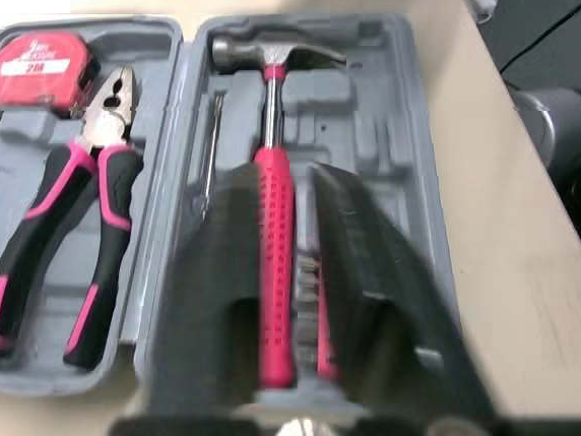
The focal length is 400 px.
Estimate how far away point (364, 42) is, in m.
0.220
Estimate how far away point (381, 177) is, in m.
0.178
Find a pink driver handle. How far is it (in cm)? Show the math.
Pixel: (275, 177)
Edges: (273, 148), (278, 387)
Span in the image = √((278 - 273)² + (387 - 148)²) = 239 px
Real span ≈ 9.6 cm
Distance from the camera = focal length × real span / span in the image = 400 × 9.6 / 239 = 16.1 cm
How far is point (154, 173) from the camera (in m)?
0.184
